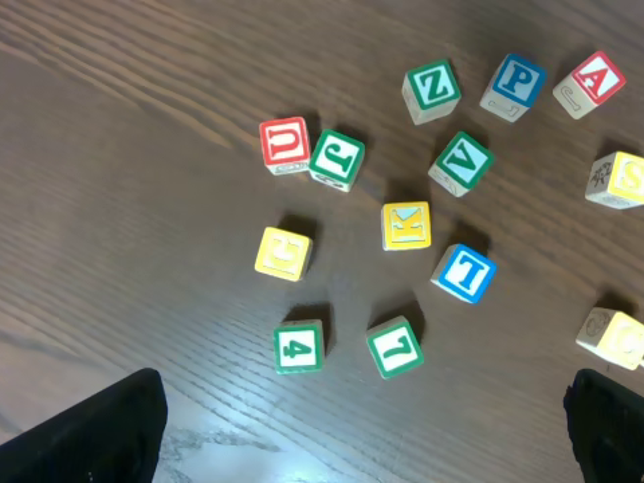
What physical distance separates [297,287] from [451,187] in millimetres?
131

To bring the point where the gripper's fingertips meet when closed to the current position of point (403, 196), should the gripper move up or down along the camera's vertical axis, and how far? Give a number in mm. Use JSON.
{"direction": "up", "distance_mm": 67}

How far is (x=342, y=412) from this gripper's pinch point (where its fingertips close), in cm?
23.2

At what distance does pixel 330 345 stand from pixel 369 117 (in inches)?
6.66

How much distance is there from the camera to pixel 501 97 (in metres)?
0.287

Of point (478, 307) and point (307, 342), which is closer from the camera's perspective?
point (307, 342)

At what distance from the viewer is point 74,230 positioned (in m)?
0.333

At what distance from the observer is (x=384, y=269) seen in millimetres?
314

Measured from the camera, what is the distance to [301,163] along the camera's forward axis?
0.971ft

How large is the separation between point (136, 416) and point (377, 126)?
27.3cm

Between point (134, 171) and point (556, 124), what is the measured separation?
0.314 meters

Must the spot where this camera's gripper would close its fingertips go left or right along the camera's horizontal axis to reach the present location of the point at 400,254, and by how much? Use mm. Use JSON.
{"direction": "right", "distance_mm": 49}

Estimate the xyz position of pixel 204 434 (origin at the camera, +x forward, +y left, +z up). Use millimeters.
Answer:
(316, 82, -136)

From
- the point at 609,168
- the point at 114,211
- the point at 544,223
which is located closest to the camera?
the point at 609,168

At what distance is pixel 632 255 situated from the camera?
300 mm

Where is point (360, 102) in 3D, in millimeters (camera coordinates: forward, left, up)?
(323, -29, 103)

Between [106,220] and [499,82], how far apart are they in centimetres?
29.5

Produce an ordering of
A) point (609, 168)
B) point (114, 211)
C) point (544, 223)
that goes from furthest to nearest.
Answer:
point (114, 211) > point (544, 223) > point (609, 168)

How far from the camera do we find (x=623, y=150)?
1.001 feet

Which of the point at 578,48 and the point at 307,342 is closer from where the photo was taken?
the point at 307,342

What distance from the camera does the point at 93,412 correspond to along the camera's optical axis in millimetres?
76

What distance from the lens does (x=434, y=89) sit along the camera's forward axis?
288mm

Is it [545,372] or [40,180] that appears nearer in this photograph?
[545,372]

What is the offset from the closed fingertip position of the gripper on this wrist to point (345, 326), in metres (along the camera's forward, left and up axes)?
(0.218, -0.009, -0.027)

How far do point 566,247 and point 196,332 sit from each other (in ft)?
0.906

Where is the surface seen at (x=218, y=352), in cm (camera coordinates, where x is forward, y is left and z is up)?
(31.9, 7.3, -7.9)

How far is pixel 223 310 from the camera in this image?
0.321 meters
